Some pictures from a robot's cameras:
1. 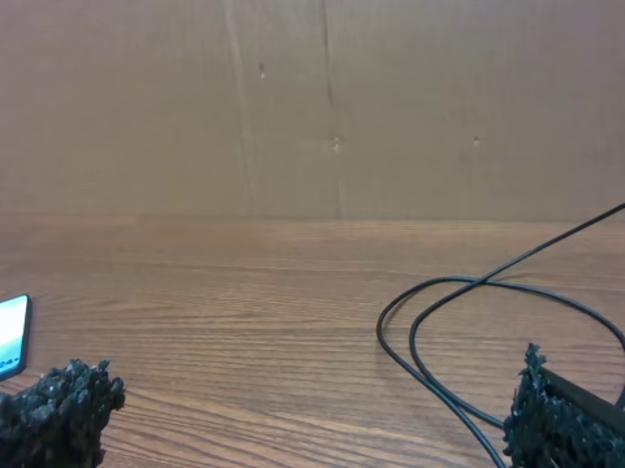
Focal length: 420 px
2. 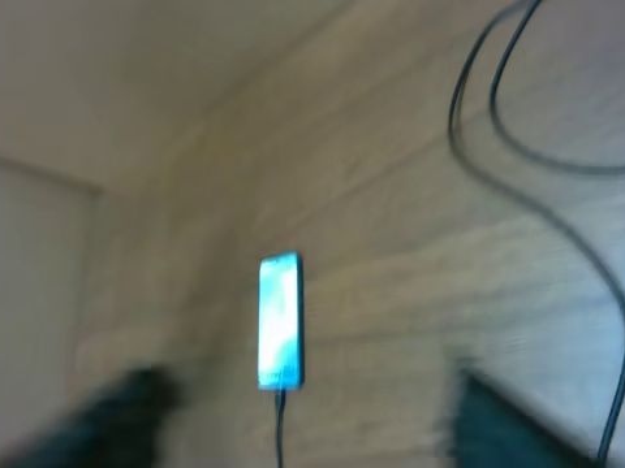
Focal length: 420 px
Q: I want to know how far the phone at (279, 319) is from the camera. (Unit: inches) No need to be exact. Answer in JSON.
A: {"answer_in": 21}
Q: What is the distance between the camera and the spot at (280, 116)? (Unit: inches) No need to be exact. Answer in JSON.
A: {"answer_in": 25}
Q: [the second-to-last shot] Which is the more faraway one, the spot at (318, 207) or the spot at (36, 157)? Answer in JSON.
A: {"answer": "spot at (36, 157)"}
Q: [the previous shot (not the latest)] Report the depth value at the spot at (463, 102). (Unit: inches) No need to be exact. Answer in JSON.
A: {"answer_in": 22}
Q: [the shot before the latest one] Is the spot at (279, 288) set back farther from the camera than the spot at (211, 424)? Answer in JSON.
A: {"answer": true}
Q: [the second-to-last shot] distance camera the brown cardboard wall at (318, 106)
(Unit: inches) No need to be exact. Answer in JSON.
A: {"answer_in": 24}
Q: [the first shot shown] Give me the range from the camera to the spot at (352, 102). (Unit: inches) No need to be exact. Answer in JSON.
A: {"answer_in": 23}
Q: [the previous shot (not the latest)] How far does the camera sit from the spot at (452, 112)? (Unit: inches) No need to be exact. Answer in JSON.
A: {"answer_in": 22}
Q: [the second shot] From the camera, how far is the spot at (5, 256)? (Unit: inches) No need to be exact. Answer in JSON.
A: {"answer_in": 37}
